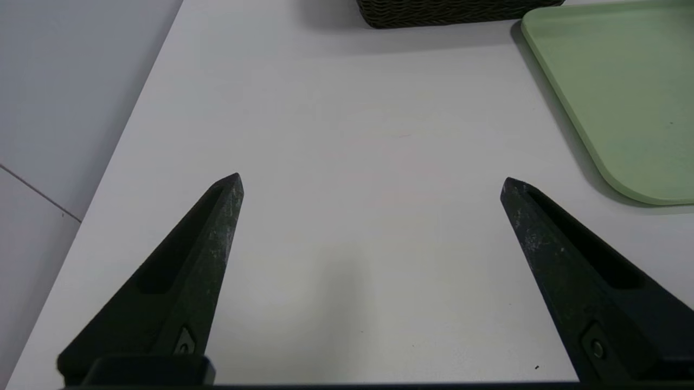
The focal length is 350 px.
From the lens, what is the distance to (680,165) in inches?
10.91

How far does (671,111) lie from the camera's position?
310mm

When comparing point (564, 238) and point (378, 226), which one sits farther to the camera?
point (378, 226)

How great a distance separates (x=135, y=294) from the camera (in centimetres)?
7.2

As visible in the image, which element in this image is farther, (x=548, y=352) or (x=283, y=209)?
(x=283, y=209)

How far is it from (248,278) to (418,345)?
4.96 inches

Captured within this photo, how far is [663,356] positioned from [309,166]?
10.47 inches

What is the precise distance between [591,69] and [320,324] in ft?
1.175

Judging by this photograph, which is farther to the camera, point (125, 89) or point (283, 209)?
point (125, 89)

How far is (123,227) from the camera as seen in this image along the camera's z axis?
0.934 feet

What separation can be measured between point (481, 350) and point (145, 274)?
203 millimetres

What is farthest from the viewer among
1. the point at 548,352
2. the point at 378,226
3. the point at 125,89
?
the point at 125,89

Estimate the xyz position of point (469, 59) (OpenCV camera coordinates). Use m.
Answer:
(0.132, -0.148, 0.373)

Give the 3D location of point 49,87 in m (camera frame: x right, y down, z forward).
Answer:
(-0.241, -0.089, 0.281)

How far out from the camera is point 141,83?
15.89 inches

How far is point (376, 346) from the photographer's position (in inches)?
8.69

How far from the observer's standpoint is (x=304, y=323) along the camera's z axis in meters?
0.232

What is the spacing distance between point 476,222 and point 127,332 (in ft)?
0.798

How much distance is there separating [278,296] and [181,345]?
0.575 feet

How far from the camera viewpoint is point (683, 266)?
9.22 inches

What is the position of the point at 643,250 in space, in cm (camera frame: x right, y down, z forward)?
(20.8, 3.7, 24.2)

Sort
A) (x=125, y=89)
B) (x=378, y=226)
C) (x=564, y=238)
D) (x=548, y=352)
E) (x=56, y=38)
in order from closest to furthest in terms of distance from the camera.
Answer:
(x=564, y=238), (x=548, y=352), (x=378, y=226), (x=56, y=38), (x=125, y=89)

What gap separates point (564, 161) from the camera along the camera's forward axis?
0.290 m
